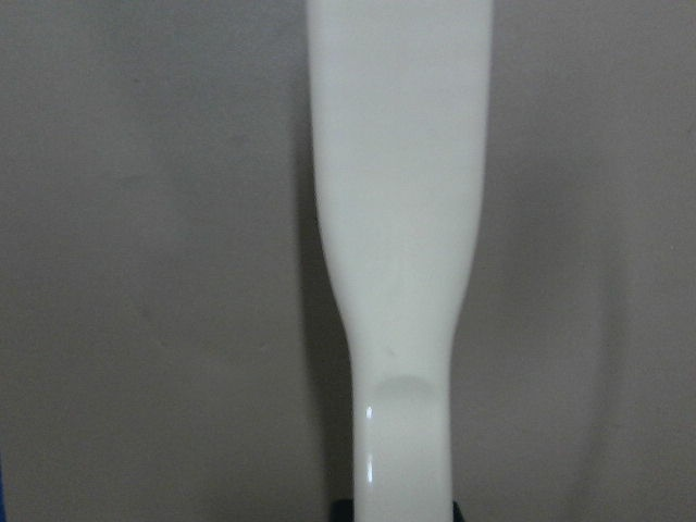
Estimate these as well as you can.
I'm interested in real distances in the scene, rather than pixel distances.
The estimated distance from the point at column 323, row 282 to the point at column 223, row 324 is 4.8 cm.
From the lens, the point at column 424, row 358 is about 13.9 cm away.
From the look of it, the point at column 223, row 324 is 22.3 cm from the camera.
